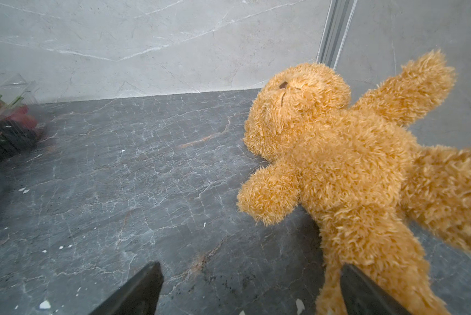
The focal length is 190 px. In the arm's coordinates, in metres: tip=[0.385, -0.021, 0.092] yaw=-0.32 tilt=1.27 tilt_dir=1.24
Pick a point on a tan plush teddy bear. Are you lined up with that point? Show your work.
Tan plush teddy bear: at (342, 160)
Spot straight below the gripper: (250, 310)
Error right in the picture ≈ 0.075 m
Error up in the picture ≈ 0.086 m
Picture right, in the arm's axes = (cos(yaw), sin(yaw)) = (cos(-0.32), sin(-0.32)) = (0.949, -0.315)
Picture up, in the arm's axes = (-sin(yaw), cos(yaw)) = (0.315, 0.949)
Move = error right × picture right + error up × picture up = 0.075 × (0.949, -0.315) + 0.086 × (0.315, 0.949) = (0.098, 0.058) m
New position = tip + move = (0.385, -0.021) + (0.098, 0.058) = (0.483, 0.037) m
Length of the move = √(0.098² + 0.058²) = 0.114 m
Lined up (within 0.02 m)? 0.114 ≥ 0.02, so no
